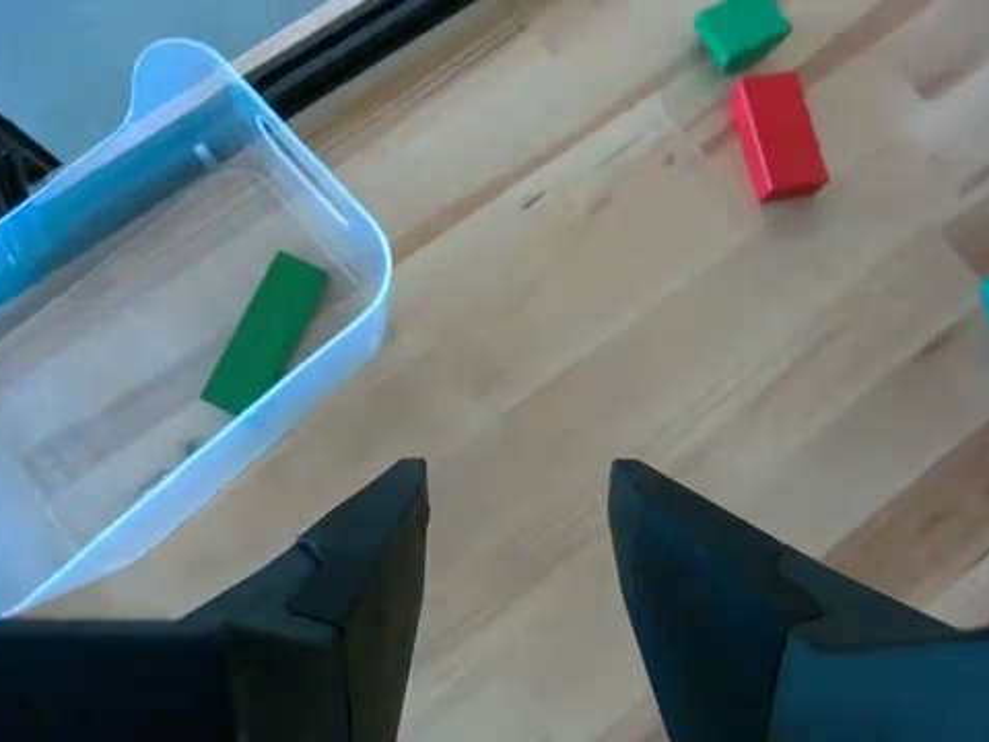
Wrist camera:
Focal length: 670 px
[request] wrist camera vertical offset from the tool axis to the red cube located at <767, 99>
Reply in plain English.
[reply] The vertical component of the red cube located at <767, 99>'s offset from the gripper axis, in the wrist image, is 7.2 cm up.
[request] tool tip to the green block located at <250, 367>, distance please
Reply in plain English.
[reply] The green block located at <250, 367> is located 21.9 cm from the end effector's fingertips.
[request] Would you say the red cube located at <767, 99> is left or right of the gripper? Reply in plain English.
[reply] To grasp the red cube located at <767, 99>, the jaws have to slide right.
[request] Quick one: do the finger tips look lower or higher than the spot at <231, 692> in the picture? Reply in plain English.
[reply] In the picture, the finger tips appear higher than the spot at <231, 692>.
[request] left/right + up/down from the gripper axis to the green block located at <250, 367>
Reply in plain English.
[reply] To line the gripper up with the green block located at <250, 367> in its own frame, it should move 10.8 cm left and 4.3 cm down.
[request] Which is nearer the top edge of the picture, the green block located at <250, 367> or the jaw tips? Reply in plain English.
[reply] The green block located at <250, 367> is closer to the top edge than the jaw tips.
